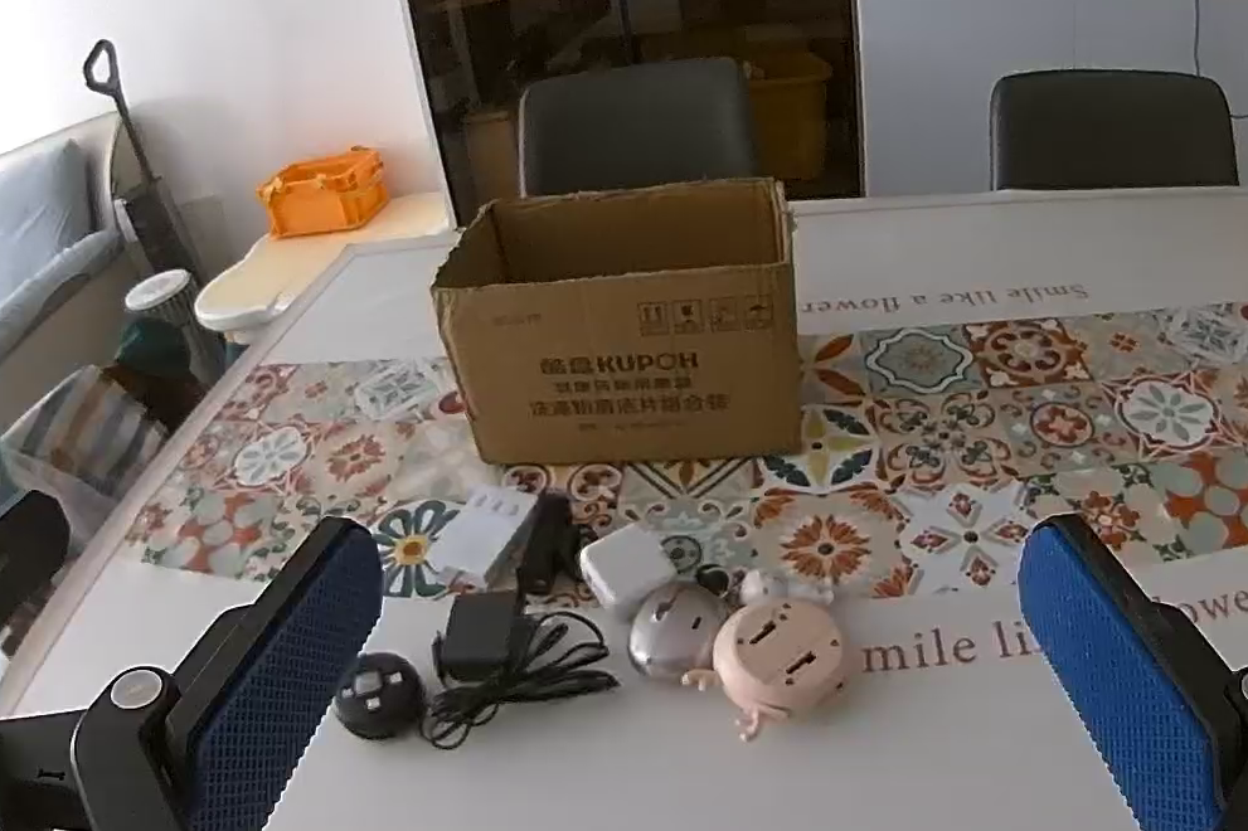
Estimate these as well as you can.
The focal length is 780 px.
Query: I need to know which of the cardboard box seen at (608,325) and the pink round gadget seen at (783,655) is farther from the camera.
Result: The cardboard box
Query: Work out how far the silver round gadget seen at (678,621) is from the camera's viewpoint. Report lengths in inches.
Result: 15.1 in
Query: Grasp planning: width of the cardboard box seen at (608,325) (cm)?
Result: 22.9 cm
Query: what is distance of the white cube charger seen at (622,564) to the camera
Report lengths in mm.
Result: 419 mm
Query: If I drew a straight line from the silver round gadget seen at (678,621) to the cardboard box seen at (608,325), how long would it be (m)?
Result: 0.186 m
